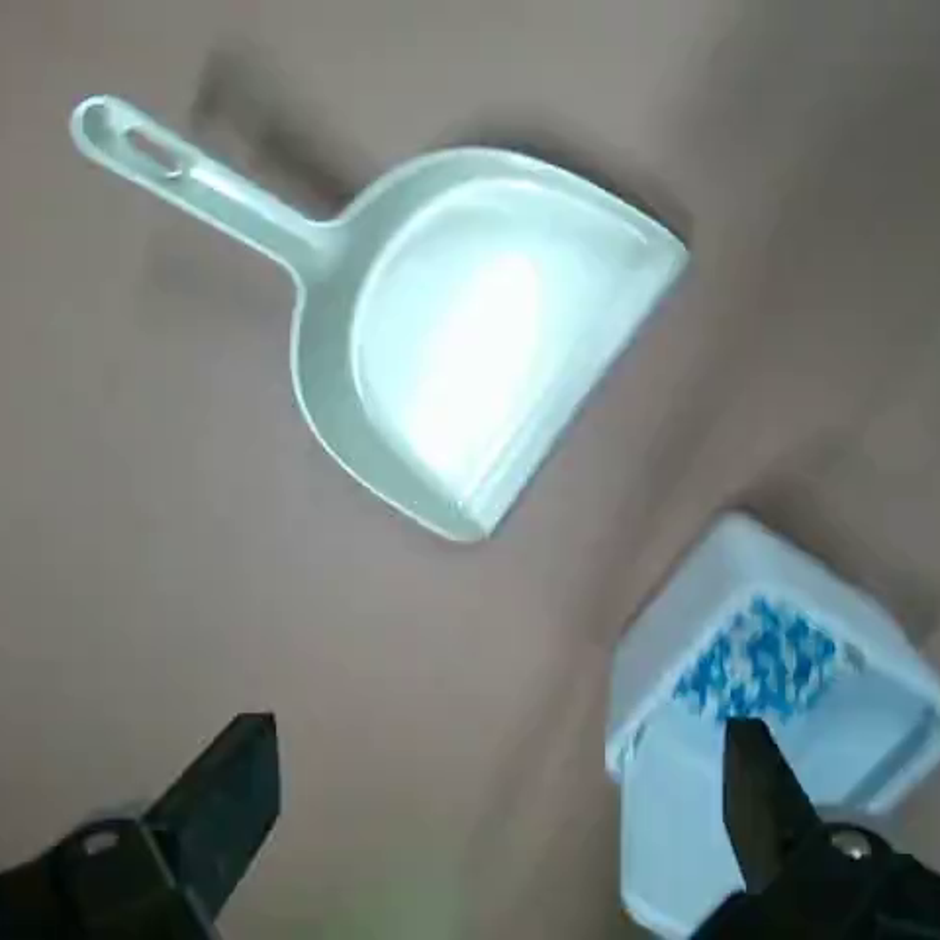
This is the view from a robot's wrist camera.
Operator: how far is the thin handle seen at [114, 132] off the gripper centerline, left or right (metres)?
Robot: 0.212 m left.
Operator: In this wrist-cam shot, should you move up or down to point straight at the thin handle?
Robot: Up.
Operator: Still short of the thin handle after the jaws advance 0.1 m straight ahead?
Robot: Yes.
